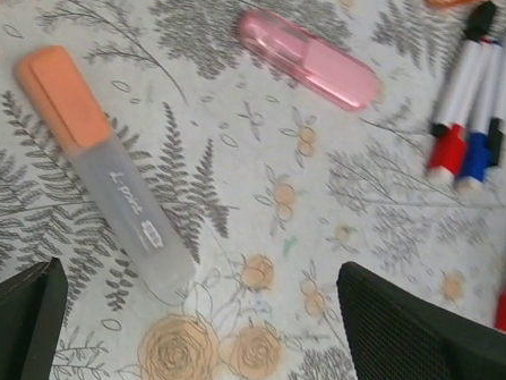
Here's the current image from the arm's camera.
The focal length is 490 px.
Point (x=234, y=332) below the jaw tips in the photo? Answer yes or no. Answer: Yes
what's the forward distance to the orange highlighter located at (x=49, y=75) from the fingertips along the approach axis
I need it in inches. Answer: 3.4 inches
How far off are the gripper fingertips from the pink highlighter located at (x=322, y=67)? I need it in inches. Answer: 6.2 inches
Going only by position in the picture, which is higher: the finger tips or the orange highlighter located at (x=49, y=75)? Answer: The orange highlighter located at (x=49, y=75)
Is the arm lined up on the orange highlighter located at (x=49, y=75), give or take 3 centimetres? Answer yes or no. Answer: No
